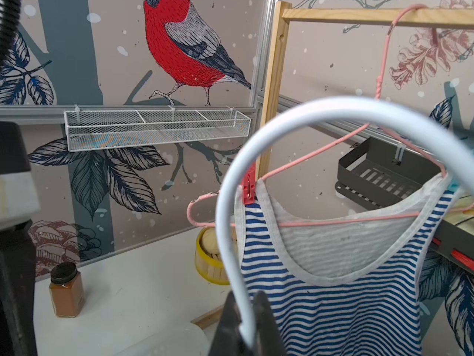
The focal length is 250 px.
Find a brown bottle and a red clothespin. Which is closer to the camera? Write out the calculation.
Brown bottle: at (66, 280), depth ≈ 48.9 cm
Red clothespin: at (249, 198), depth ≈ 26.3 cm
Compare the depths: 26.3 < 48.9
Closer to the camera: red clothespin
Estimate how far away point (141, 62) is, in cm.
60.8
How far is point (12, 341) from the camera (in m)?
0.153
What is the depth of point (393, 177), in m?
0.502
